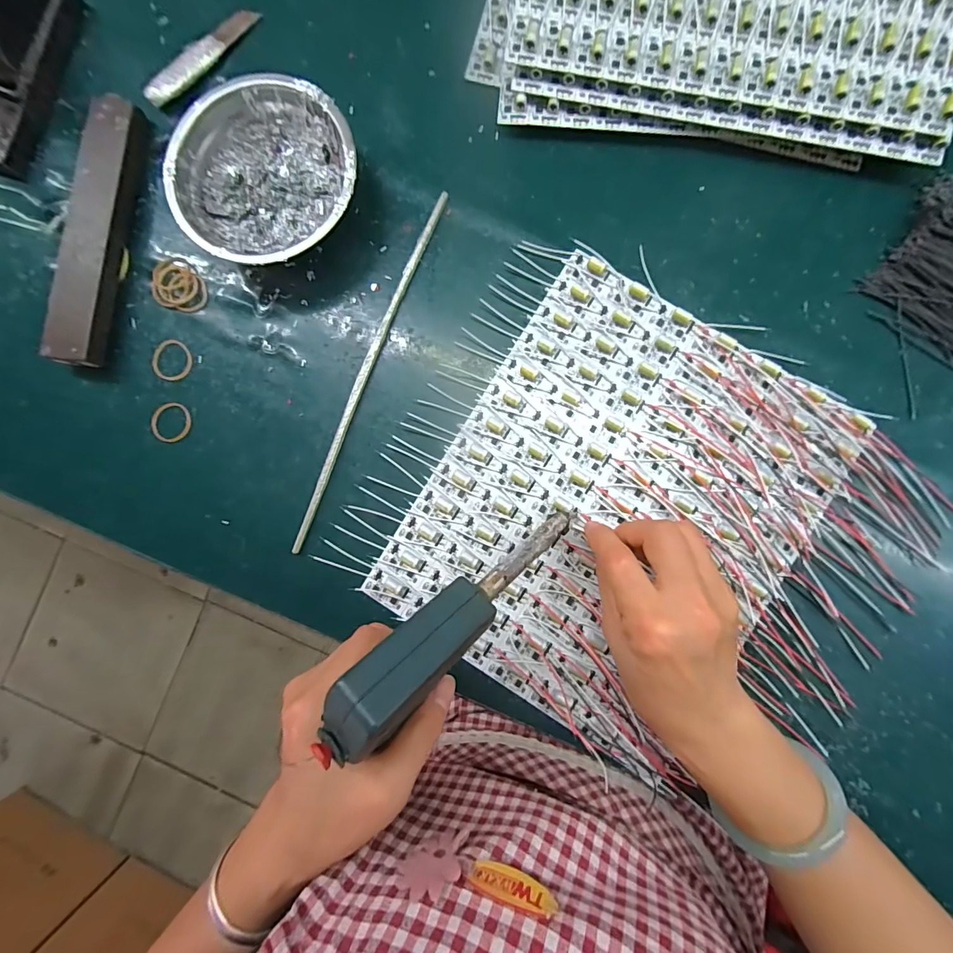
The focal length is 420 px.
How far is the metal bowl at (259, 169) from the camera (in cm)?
30.1
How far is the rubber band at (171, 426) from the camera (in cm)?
31.6
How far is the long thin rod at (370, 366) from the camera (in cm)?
30.9
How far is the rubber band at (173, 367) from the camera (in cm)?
31.7
